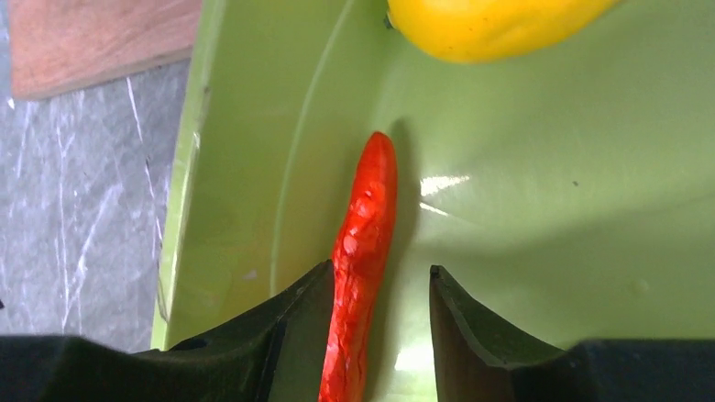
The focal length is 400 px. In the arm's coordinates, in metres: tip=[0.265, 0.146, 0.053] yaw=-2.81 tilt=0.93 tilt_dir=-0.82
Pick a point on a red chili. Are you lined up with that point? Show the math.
Red chili: pixel (360, 252)
Where the gripper would land, going straight down: (416, 256)
Offset right in the image ≈ -0.014 m
Offset up in the image ≈ 0.004 m
Image right, in the arm's axes = (cos(yaw), sin(yaw)) = (cos(-2.81), sin(-2.81)) = (-0.946, -0.326)
Image up, in the arm's axes = (-sin(yaw), cos(yaw)) = (0.326, -0.946)
Move = offset right × image right + offset up × image up = -0.014 × (-0.946, -0.326) + 0.004 × (0.326, -0.946) = (0.015, 0.001) m
Target = tip + move = (0.265, 0.146) + (0.015, 0.001) = (0.280, 0.147) m
Distance to move = √(0.015² + 0.001²) = 0.015 m
Lined up (within 0.02 m)? 0.015 < 0.02, so yes
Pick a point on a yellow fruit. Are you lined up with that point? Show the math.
Yellow fruit: pixel (465, 30)
Where the gripper would land, going straight down: (416, 256)
Offset right in the image ≈ 0.037 m
Offset up in the image ≈ 0.075 m
Image right, in the arm's axes = (cos(yaw), sin(yaw)) = (cos(-2.81), sin(-2.81)) = (-0.946, -0.326)
Image up, in the arm's axes = (-sin(yaw), cos(yaw)) = (0.326, -0.946)
Move = offset right × image right + offset up × image up = 0.037 × (-0.946, -0.326) + 0.075 × (0.326, -0.946) = (-0.011, -0.083) m
Target = tip + move = (0.265, 0.146) + (-0.011, -0.083) = (0.254, 0.063) m
Distance to move = √((-0.011)² + (-0.083)²) = 0.084 m
Lined up (within 0.02 m)? 0.084 ≥ 0.02, so no
